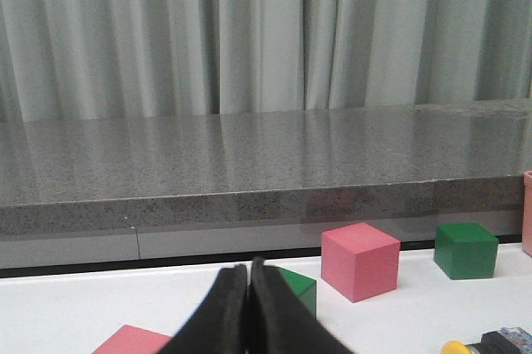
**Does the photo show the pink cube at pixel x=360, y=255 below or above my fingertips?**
above

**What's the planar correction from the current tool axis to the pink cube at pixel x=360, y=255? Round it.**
right: 5 inches / down: 6 inches

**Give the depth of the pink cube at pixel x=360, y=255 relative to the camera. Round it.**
18 inches

